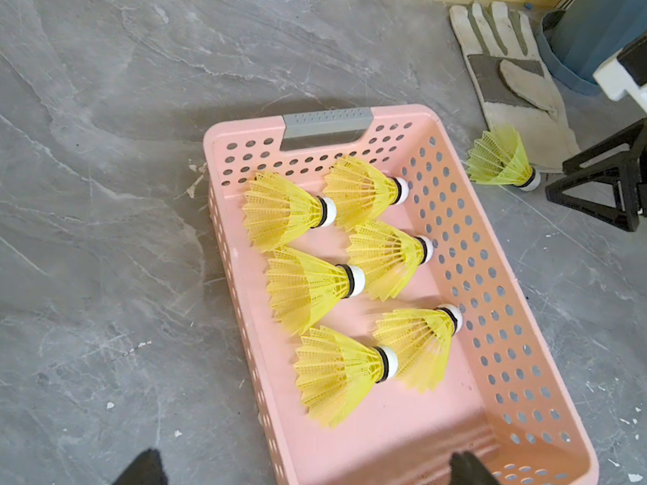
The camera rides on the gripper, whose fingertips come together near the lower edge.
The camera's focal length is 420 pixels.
In the end effector frame, the vertical misalignment between the approach axis and the pink storage box @ column 365, row 474 is 21 cm down.
The distance between the lens and the shuttlecock @ column 340, row 367 is 30 cm.
Measured sideways from the fingers, the position of the shuttlecock @ column 340, row 367 is 3 cm right.
The forward offset of the pink storage box @ column 365, row 474 from the gripper's fingertips along the gripper's pointing direction is 15 cm.
Relative to the end effector, the pink storage box @ column 365, row 474 falls on the right.
